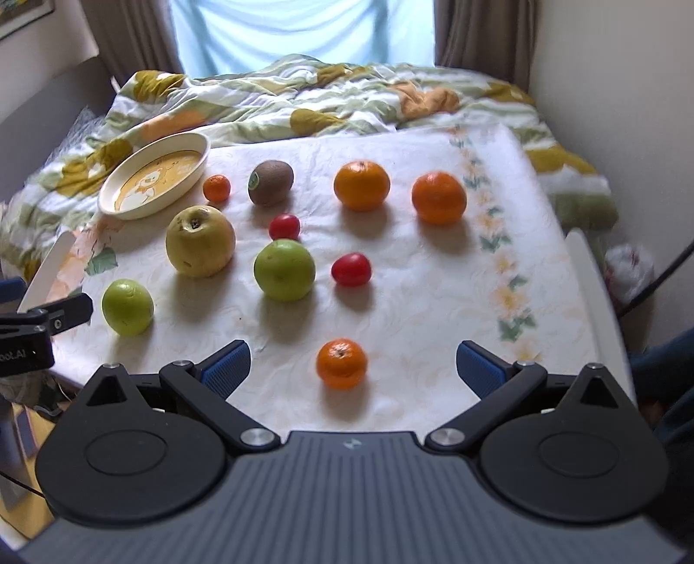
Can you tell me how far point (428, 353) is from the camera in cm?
23.5

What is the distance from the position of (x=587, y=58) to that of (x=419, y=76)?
0.63 meters

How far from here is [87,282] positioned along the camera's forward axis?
1.009 ft

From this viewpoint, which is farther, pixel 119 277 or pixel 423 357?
pixel 119 277

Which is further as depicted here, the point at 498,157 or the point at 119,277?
the point at 498,157

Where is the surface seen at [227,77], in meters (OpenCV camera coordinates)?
(-0.560, -0.863, 1.217)

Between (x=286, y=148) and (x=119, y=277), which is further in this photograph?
(x=286, y=148)

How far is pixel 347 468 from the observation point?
0.160 feet

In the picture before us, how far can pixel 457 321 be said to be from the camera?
0.823ft

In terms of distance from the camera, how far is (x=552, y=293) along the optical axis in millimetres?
248

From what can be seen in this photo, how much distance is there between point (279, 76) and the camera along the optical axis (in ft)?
3.54

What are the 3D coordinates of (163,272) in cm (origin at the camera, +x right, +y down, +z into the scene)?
(-20.1, 0.7, 30.6)

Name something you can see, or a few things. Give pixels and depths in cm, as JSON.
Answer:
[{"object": "small mandarin", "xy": [342, 362], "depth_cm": 20.9}]

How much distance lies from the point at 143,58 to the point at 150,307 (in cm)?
159.0

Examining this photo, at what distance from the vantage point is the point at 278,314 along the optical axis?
0.27 m

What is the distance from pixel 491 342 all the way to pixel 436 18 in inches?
56.56

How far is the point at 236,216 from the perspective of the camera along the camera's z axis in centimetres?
35.0

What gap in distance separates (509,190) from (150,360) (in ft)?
1.38
